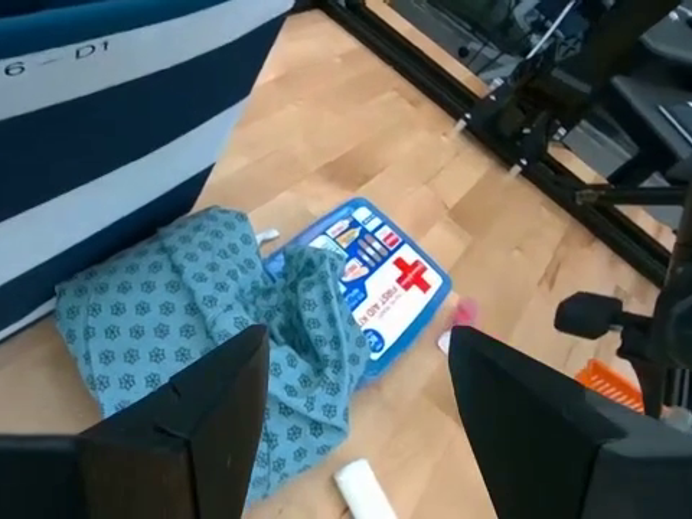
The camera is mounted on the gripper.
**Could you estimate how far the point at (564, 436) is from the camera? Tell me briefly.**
0.067 m.

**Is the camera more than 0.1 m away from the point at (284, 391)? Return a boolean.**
True

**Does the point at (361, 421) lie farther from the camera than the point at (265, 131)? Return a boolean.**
False

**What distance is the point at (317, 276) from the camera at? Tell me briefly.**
It's roughly 0.339 m from the lens.

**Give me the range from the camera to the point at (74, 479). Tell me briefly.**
Estimated at 0.035 m.

